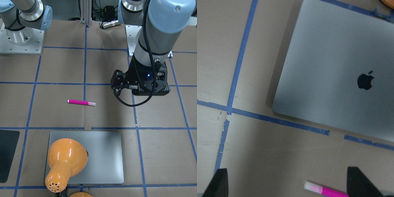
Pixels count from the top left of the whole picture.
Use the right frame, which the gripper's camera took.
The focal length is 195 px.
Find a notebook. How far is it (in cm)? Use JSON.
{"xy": [345, 71], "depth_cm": 36.4}
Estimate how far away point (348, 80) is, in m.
0.37
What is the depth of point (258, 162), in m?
0.41
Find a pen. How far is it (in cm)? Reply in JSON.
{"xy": [326, 191], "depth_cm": 40.9}
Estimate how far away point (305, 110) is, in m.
0.38
